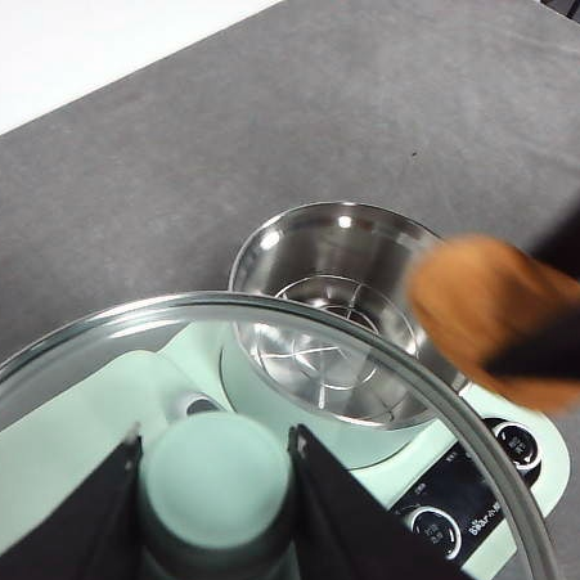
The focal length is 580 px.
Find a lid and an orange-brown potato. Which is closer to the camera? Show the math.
Lid: pixel (160, 369), depth ≈ 39.5 cm
Orange-brown potato: pixel (480, 295), depth ≈ 20.2 cm
Depths: 20.2 < 39.5
Answer: orange-brown potato
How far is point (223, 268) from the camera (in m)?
0.53
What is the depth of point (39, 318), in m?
0.49
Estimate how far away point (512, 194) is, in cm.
60.4
